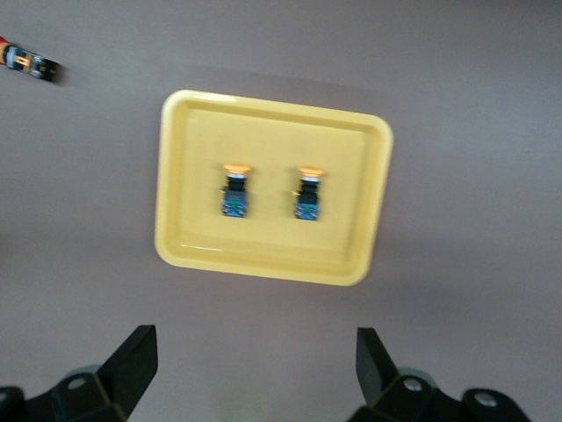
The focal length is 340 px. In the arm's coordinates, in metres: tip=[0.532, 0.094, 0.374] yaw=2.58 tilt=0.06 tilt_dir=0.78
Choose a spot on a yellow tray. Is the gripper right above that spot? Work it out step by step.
Yellow tray: pixel (212, 131)
Where the gripper would land: (277, 207)
Error right in the image ≈ -0.098 m
Error up in the image ≈ 0.119 m
Image right, in the arm's axes = (cos(yaw), sin(yaw)) = (cos(2.58), sin(2.58)) = (-0.846, 0.533)
Image up, in the arm's axes = (-sin(yaw), cos(yaw)) = (-0.533, -0.846)
Move = error right * image right + error up * image up = -0.098 * (-0.846, 0.533) + 0.119 * (-0.533, -0.846) = (0.019, -0.153) m
New position = tip + move = (0.532, 0.094) + (0.019, -0.153) = (0.551, -0.059) m
Length of the move = sqrt(0.019^2 + (-0.153)^2) = 0.154 m
Lined up (within 0.02 m)? 0.154 >= 0.02, so no
